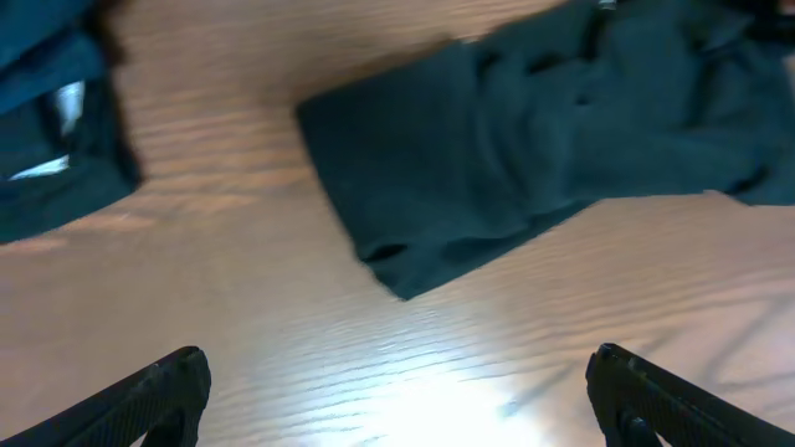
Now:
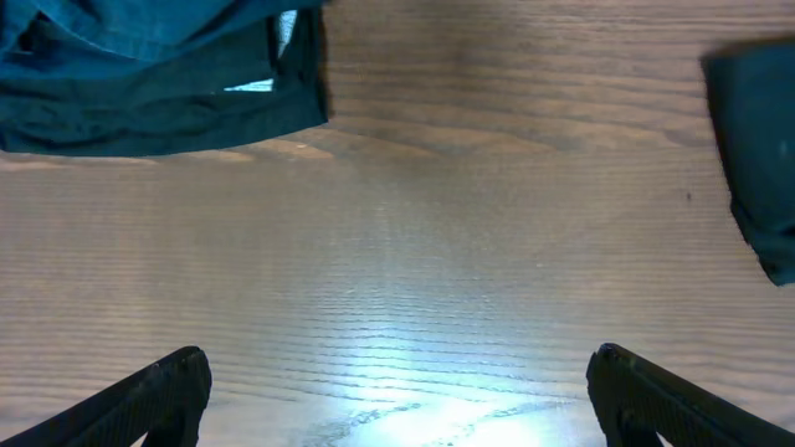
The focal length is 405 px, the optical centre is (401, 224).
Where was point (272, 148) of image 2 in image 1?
[87, 226]
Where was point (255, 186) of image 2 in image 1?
[77, 270]
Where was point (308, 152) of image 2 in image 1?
[129, 222]
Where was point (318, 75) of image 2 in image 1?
[120, 144]
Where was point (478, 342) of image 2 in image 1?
[343, 369]
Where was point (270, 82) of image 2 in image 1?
[62, 161]
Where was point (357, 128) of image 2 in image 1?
[177, 188]
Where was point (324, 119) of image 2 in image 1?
[133, 189]
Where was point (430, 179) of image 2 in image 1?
[262, 223]
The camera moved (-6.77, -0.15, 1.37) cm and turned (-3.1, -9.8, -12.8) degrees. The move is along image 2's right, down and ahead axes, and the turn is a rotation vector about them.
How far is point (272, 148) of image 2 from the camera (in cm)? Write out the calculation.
Same point in image 1: (87, 226)
Lens distortion: small
Corrected for the turn = (87, 226) rotated by (3.1, 9.8, 12.8) degrees = (193, 150)
Shift in x = 193 - 272 = -79 px
Pixels from centre = 193 - 401 = -208 px
Depth = (focal length × move right - pixels from centre × move ahead) / shift = (405 × (-6.77) - (-208) × 1.37) / (-79) = (-2741.85 - (-284.96)) / (-79) = -2456.89 / (-79) = 31.1 cm
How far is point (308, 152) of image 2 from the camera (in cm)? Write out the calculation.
Same point in image 1: (129, 222)
Lens distortion: small
Corrected for the turn = (129, 222) rotated by (3.1, 9.8, 12.8) degrees = (227, 153)
Shift in x = 227 - 308 = -81 px
Pixels from centre = 227 - 401 = -174 px
Depth = (focal length × move right - pixels from centre × move ahead) / shift = (405 × (-6.77) - (-174) × 1.37) / (-81) = (-2741.85 - (-238.38)) / (-81) = -2503.47 / (-81) = 30.9 cm
